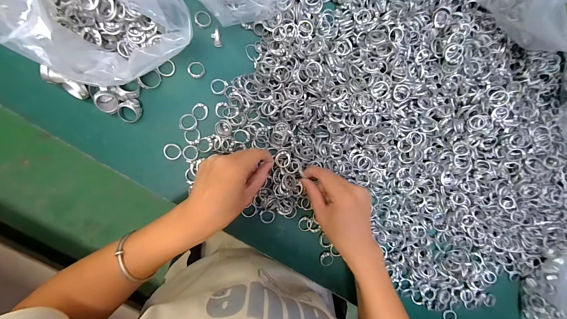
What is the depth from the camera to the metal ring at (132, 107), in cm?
30.5
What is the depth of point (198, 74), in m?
0.319
